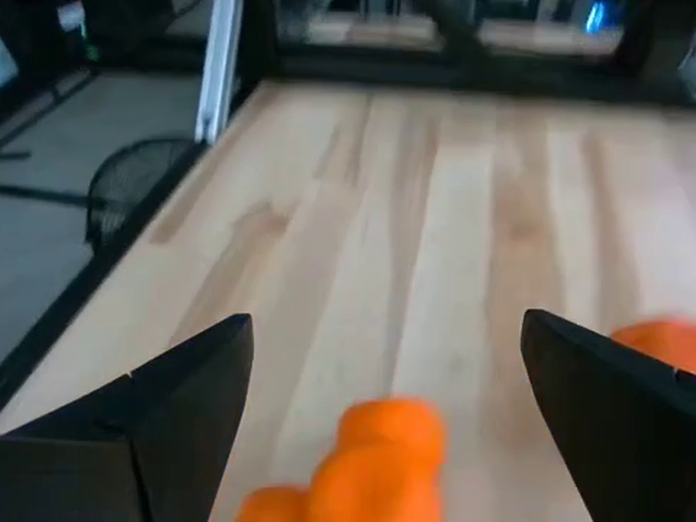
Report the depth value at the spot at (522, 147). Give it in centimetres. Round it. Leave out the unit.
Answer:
38
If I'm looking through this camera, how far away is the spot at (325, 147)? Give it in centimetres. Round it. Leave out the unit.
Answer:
40
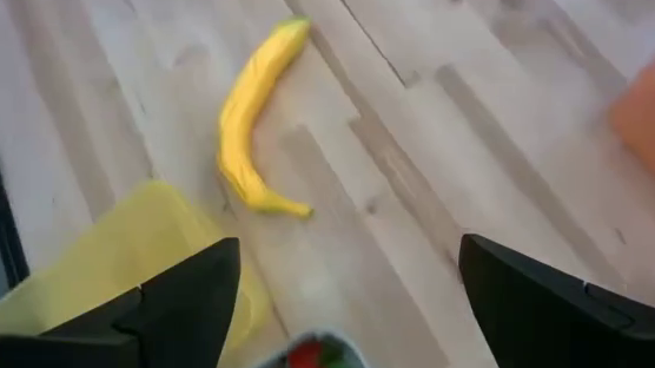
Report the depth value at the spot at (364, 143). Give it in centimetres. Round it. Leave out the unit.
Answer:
32
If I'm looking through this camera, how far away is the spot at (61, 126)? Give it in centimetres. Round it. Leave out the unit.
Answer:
37
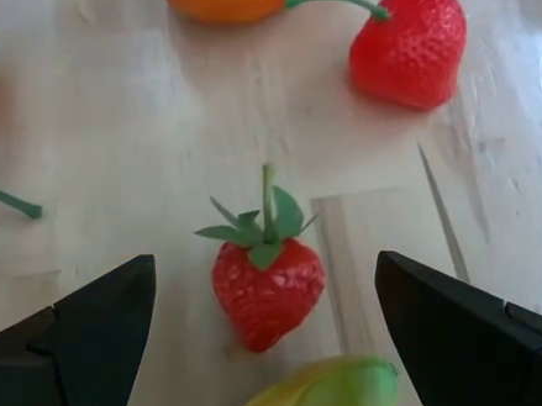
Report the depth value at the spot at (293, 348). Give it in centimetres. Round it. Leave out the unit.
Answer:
13
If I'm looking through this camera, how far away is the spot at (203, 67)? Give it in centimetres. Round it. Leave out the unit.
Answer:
16
